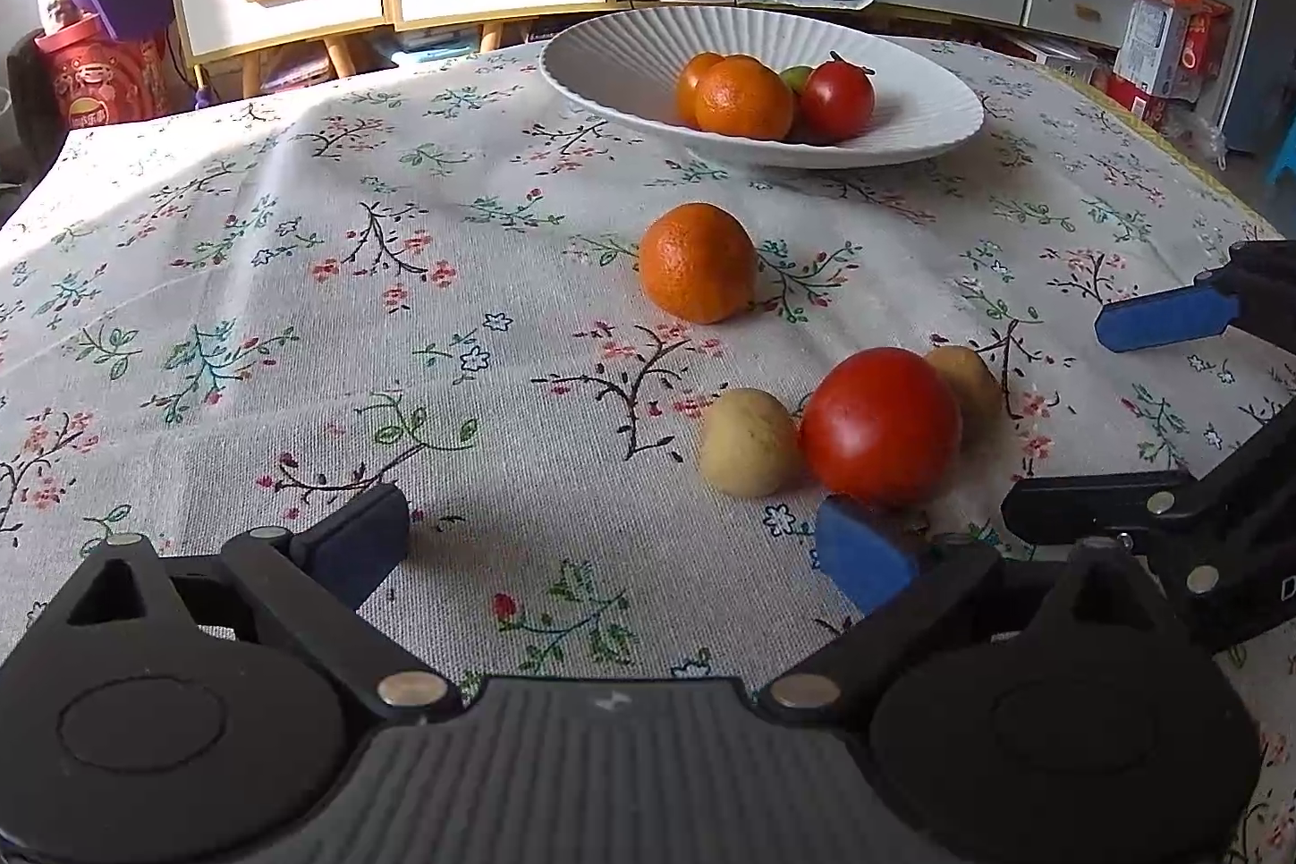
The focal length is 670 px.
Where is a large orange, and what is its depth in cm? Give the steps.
Position in the image: (698, 253)
Edges: (698, 203), (698, 323)
Span in pixels = 323 - 203 = 120 px
True span ≈ 3.5 cm
Distance from the camera = focal length · true span / span in pixels = 670 · 3.5 / 120 = 19.5 cm
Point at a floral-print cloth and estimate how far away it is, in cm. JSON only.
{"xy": [235, 317], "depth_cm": 19.9}
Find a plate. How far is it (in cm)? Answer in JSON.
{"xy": [618, 63], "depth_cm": 31.0}
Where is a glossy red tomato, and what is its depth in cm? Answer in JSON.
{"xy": [881, 427], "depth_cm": 13.3}
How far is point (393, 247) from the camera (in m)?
0.223
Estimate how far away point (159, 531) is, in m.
0.138
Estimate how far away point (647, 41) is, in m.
0.330
